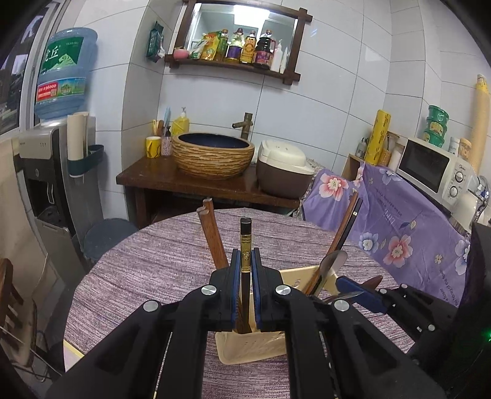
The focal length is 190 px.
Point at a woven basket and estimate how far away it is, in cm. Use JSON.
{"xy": [200, 161], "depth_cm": 69.4}
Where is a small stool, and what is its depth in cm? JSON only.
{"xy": [106, 233], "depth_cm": 69.1}
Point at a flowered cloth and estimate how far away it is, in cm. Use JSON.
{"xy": [398, 227], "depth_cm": 65.7}
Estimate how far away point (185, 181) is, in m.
0.715
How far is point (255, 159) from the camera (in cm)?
105.8
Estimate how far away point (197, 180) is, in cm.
74.2
